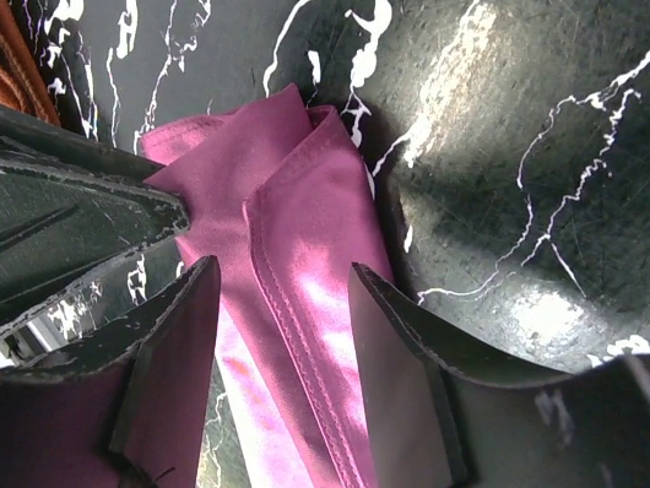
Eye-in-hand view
Would the hand remain short of the cloth at (305,209) following a 2 inches forward move along its axis? Yes or no? No.
Estimate the left/right move needed to align the gripper with the cloth at (305,209). Right: 0.3 inches.
